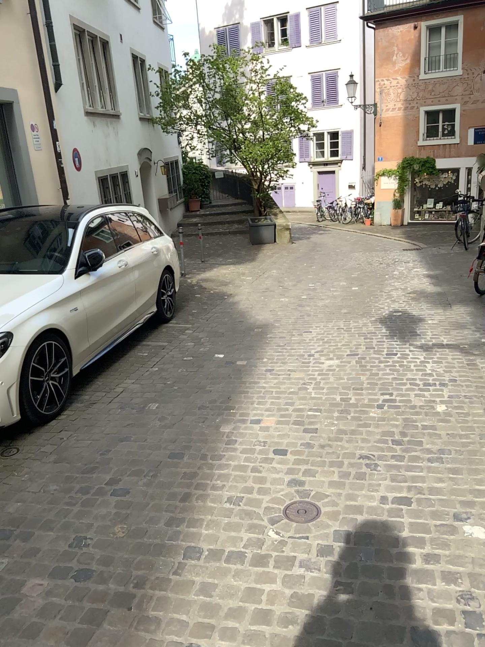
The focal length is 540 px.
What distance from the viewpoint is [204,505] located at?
2.71 metres

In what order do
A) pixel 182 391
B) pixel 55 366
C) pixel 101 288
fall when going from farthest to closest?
pixel 101 288, pixel 182 391, pixel 55 366

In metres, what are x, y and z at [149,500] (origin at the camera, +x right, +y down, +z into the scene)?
(-0.48, 0.96, 2.80)

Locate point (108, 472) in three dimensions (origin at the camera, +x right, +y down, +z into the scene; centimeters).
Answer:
(-77, 90, 311)

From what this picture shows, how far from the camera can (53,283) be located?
177 inches

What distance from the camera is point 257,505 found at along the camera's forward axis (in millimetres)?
2680

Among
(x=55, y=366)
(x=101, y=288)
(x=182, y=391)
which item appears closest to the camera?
(x=55, y=366)

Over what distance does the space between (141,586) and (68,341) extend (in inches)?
94.5

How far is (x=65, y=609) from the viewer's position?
2.10m

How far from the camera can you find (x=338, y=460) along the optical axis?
305cm

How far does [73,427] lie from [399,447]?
2.18 meters

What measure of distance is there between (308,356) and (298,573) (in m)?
2.77

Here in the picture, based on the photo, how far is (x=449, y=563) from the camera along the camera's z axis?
2.19 meters

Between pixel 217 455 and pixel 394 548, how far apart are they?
1231mm

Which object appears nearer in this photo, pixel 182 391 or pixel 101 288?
pixel 182 391

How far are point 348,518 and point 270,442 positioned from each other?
34.7 inches

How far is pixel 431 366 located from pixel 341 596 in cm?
262

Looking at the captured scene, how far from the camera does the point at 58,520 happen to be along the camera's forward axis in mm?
2689

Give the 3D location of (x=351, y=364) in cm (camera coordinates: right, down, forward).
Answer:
(93, 40, 455)

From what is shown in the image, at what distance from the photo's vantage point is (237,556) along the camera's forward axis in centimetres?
233

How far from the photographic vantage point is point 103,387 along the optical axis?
4.55 m

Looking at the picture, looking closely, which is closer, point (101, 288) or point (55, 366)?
point (55, 366)
